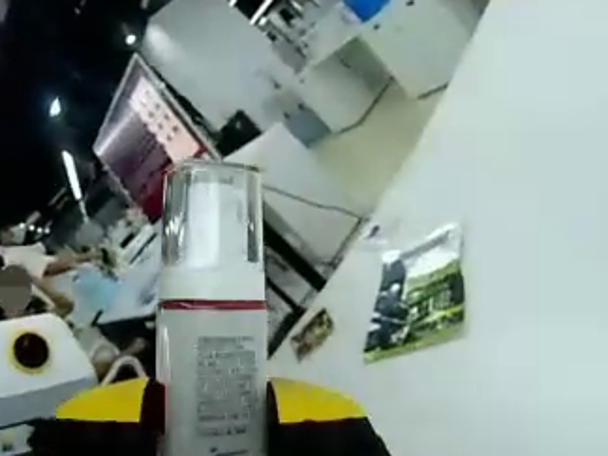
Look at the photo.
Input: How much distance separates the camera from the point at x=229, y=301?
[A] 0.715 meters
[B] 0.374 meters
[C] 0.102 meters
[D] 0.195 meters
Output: [C] 0.102 meters
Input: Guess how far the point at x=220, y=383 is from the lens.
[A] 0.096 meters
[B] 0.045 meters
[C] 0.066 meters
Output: [A] 0.096 meters
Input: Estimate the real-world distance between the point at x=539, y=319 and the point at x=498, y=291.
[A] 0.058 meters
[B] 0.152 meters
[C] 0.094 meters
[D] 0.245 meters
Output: [A] 0.058 meters
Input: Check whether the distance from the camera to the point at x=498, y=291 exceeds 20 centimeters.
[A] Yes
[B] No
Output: [A] Yes
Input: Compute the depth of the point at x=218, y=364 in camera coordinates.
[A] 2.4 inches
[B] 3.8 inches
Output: [B] 3.8 inches
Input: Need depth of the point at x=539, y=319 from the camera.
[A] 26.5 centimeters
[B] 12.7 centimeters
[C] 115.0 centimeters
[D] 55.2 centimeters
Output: [A] 26.5 centimeters
